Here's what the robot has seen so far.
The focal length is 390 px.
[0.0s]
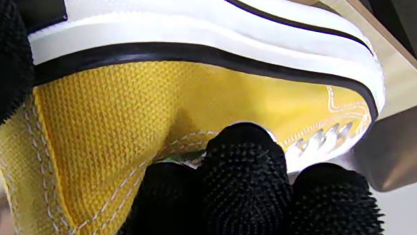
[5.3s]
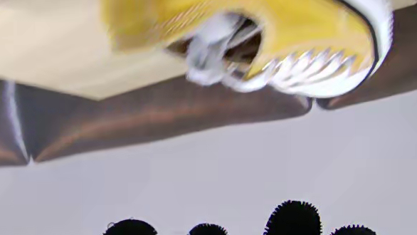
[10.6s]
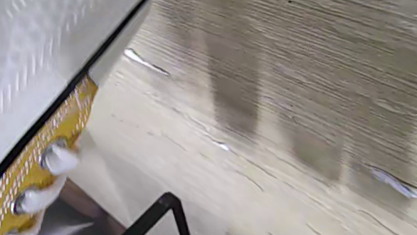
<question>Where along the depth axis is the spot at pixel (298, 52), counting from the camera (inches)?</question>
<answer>About 5.5 in.</answer>
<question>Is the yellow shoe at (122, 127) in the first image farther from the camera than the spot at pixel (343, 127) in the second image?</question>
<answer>No.</answer>
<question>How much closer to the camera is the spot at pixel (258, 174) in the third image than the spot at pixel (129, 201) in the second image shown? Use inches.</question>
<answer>7.5 in.</answer>
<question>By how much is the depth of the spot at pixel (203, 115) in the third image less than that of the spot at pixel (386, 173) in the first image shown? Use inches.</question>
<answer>5.9 in.</answer>
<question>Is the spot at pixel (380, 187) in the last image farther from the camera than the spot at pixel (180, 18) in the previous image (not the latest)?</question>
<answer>Yes.</answer>
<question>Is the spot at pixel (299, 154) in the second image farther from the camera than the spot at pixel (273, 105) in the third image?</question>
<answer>Yes.</answer>
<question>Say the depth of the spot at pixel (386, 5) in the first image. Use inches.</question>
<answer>About 15.1 in.</answer>
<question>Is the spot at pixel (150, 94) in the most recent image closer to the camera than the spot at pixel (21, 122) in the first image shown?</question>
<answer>No.</answer>
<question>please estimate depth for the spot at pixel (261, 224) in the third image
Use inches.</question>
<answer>About 9.7 in.</answer>
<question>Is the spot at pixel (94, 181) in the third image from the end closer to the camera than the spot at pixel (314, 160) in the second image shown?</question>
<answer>Yes.</answer>
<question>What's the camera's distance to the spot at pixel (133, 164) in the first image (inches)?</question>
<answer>About 3.9 in.</answer>
